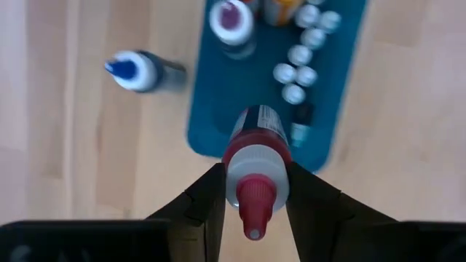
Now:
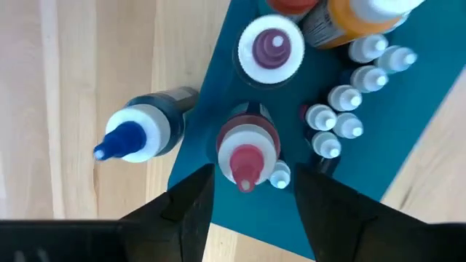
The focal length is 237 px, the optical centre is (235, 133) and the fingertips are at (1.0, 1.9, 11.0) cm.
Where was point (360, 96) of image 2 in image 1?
[310, 52]
